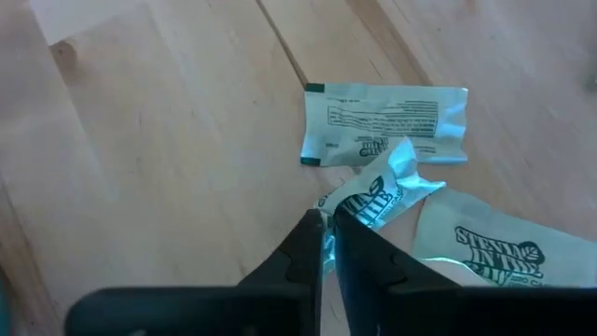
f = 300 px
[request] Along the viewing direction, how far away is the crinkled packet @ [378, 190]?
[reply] Roughly 101 mm.
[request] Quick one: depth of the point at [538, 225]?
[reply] Roughly 108 mm.
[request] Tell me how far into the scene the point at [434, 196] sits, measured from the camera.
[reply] Roughly 109 mm.
